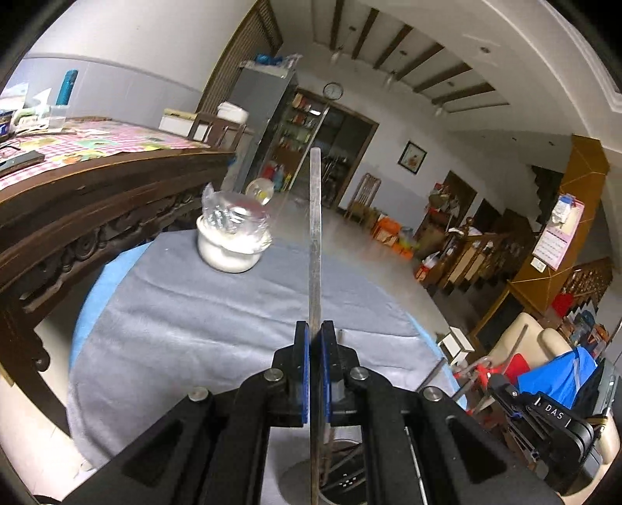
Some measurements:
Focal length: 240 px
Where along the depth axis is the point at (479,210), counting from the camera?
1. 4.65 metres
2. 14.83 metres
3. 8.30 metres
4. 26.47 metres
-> 1.
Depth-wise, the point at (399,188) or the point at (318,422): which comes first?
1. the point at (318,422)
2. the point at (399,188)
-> 1.
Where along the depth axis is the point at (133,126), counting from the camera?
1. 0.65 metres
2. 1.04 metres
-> 1.
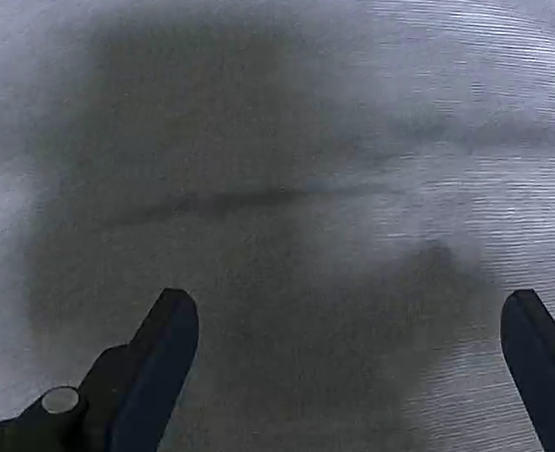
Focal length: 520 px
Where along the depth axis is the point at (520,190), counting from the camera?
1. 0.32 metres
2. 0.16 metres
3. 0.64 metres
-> 2.
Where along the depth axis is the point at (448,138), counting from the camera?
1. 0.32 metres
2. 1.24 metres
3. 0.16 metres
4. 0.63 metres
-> 3.
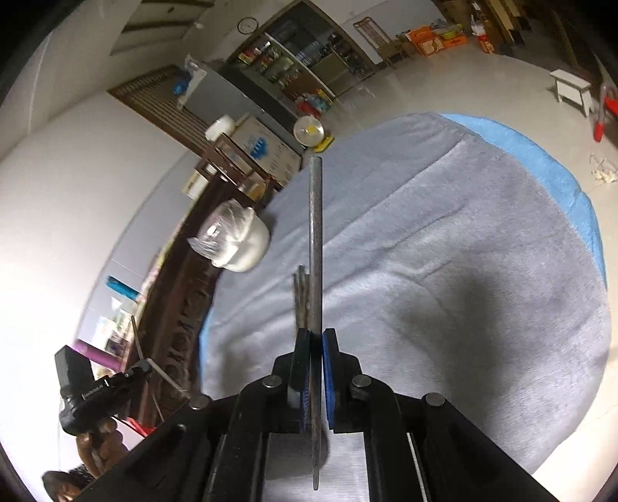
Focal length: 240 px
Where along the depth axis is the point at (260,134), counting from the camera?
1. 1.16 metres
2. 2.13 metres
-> 2.
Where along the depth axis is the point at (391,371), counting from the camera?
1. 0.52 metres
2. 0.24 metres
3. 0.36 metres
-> 2.
